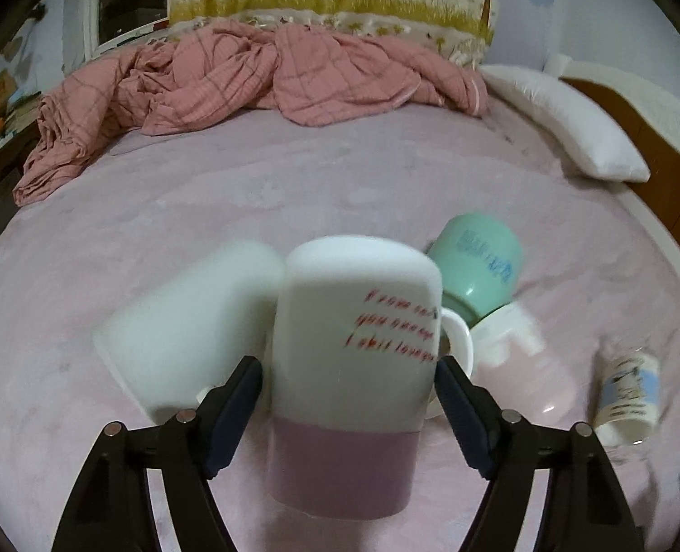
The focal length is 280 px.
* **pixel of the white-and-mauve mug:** (354, 368)
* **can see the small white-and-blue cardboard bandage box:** No
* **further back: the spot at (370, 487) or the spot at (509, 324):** The spot at (509, 324)
